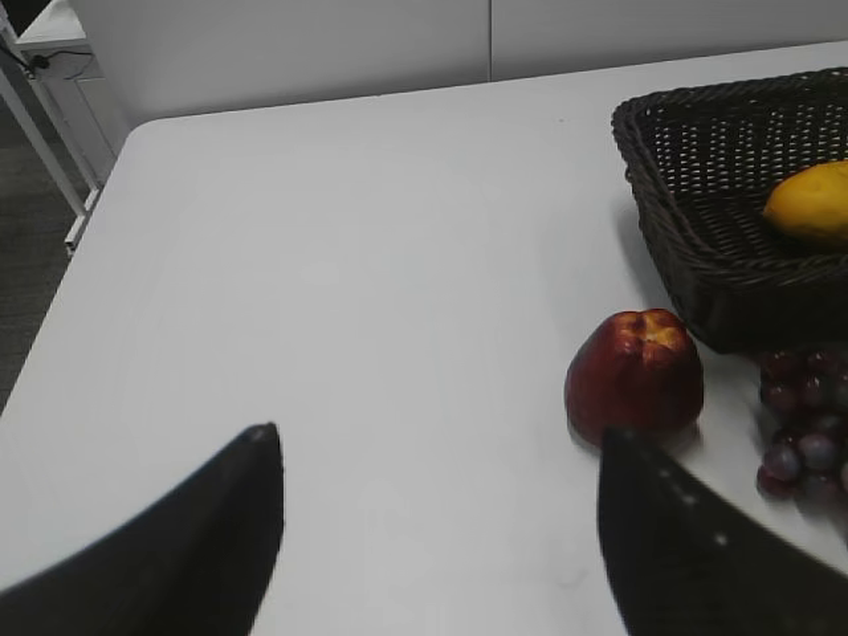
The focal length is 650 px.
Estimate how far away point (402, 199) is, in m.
0.57
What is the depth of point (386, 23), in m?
0.65
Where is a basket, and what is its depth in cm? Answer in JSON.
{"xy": [683, 259], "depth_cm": 37.1}
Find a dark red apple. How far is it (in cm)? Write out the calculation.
Pixel: (635, 375)
Edges: (564, 387), (701, 364)
Span in the image = sqrt((701 - 564)^2 + (387 - 364)^2) = 139 px
Physical span: about 7.8 cm
Depth = focal length * physical span / span in the image = 650 * 7.8 / 139 = 36.5 cm
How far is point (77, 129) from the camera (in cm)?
157.6
